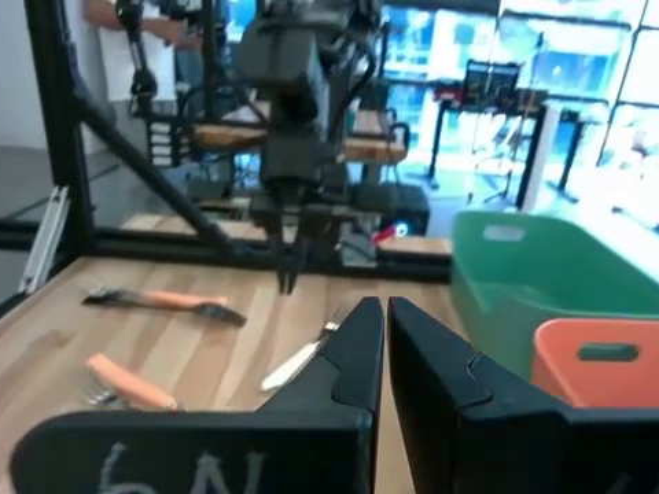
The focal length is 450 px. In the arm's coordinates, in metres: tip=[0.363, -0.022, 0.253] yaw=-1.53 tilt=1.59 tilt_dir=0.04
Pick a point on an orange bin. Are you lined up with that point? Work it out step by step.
Orange bin: at (610, 362)
Where the gripper would land if it went straight down: below the image
Gap right in the image: about 0.242 m
Gap up in the image: about 0.246 m
Image right, in the arm's axes = (cos(yaw), sin(yaw)) = (cos(-1.53), sin(-1.53)) = (0.041, -0.999)
Image up, in the arm's axes = (-sin(yaw), cos(yaw)) = (0.999, 0.041)
Move = gap right * image right + gap up * image up = 0.242 * (0.041, -0.999) + 0.246 * (0.999, 0.041) = (0.256, -0.232) m
New position = tip + move = (0.363, -0.022) + (0.256, -0.232) = (0.619, -0.254) m
Distance to move = sqrt(0.256^2 + (-0.232)^2) = 0.345 m
Lined up (within 0.02 m)? 0.345 >= 0.02, so no
